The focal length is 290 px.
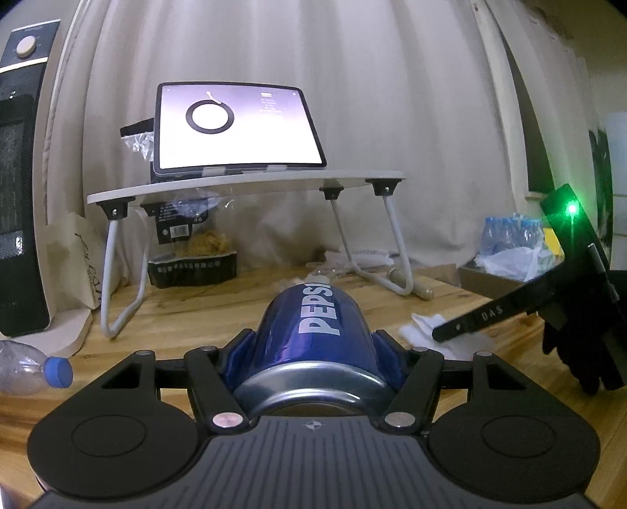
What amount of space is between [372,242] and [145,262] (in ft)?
1.90

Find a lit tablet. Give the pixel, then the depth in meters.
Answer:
(235, 129), 0.365 meters

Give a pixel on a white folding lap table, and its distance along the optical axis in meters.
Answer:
(243, 184), 0.360 meters

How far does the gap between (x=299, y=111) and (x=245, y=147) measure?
0.13 m

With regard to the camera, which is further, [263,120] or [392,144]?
[392,144]

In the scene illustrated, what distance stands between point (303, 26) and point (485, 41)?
0.83 metres

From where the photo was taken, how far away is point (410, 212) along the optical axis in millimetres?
809

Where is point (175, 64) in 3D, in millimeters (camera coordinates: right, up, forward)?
(-362, 524, 573)

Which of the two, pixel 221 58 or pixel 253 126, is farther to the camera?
pixel 221 58

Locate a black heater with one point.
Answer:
(20,196)

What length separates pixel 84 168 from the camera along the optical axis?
0.55m

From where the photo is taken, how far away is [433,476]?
0.135 feet

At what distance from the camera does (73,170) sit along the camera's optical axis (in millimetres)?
532

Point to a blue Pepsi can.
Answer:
(310, 309)

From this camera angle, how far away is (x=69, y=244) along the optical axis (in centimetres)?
40.1

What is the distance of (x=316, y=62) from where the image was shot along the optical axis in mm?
666

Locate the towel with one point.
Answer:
[419, 325]

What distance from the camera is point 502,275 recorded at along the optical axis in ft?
2.19

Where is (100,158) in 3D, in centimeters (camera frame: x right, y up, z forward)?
(-53.7, 26.7, 56.0)

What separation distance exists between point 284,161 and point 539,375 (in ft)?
1.31

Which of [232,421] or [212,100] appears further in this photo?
[212,100]

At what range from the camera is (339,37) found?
0.67 m
